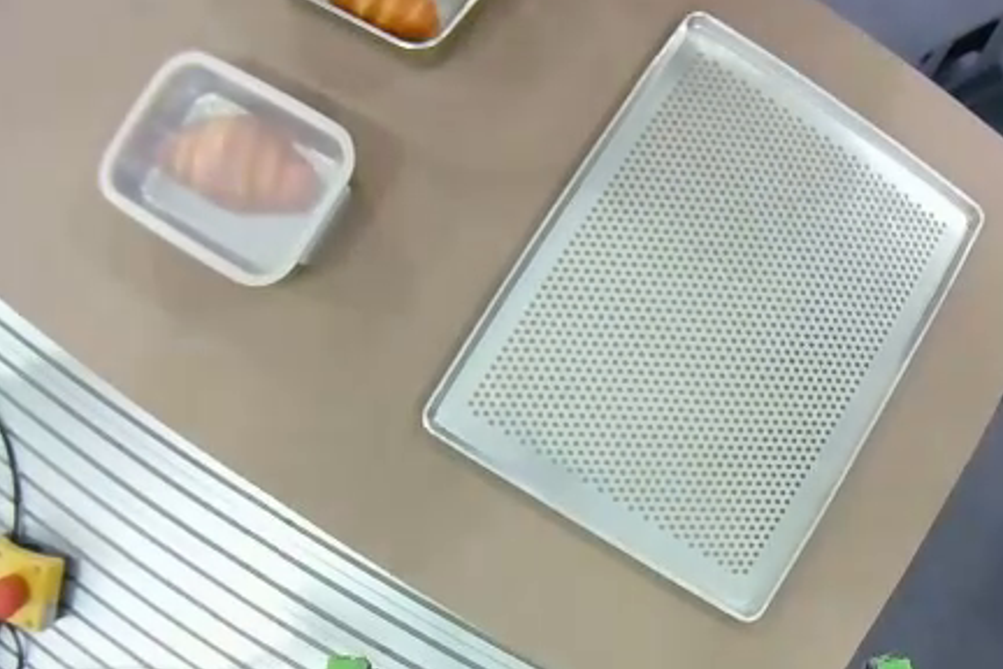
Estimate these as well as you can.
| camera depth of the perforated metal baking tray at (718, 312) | 65.0 cm |
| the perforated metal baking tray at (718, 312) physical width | 30.9 cm |
